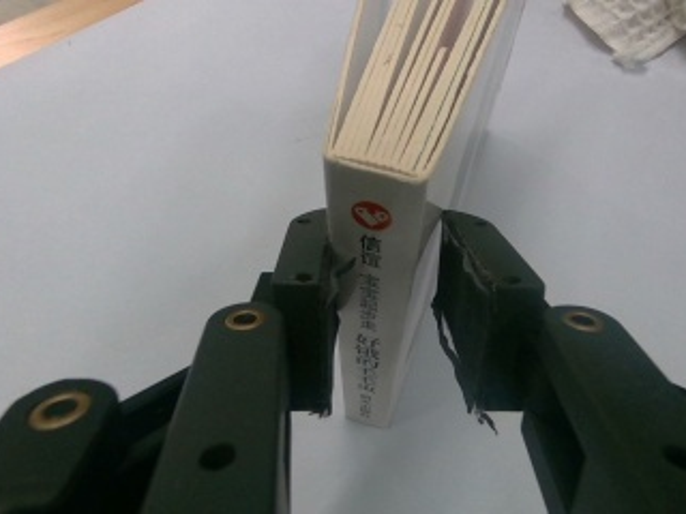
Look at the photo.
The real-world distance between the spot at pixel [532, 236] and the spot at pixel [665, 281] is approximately 6.0cm.
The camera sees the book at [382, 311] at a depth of 10.1cm.
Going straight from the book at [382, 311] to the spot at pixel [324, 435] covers 8.8cm.
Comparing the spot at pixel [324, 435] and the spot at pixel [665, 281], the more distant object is the spot at pixel [665, 281].
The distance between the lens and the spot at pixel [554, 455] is 7.0cm.
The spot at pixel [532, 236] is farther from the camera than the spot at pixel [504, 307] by 13.9cm.
